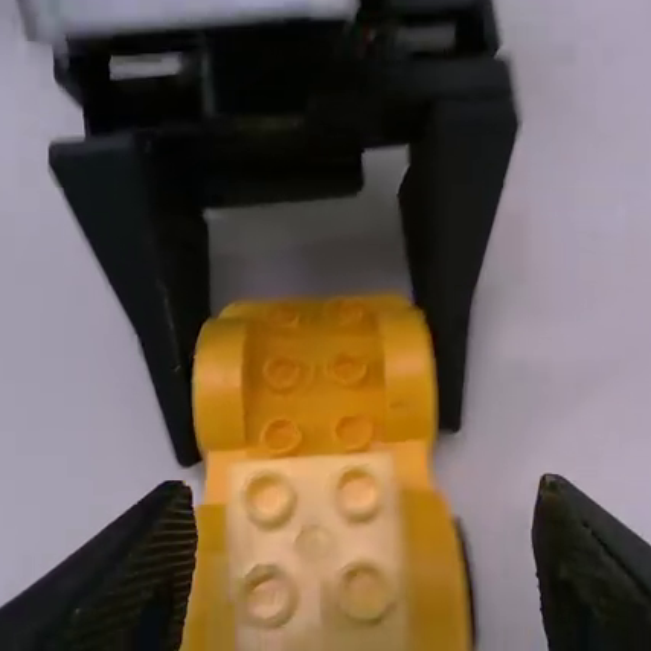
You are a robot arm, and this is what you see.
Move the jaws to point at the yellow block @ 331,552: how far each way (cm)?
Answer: left by 0.6 cm, down by 1.8 cm
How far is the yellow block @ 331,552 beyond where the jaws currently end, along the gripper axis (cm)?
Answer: 0.8 cm
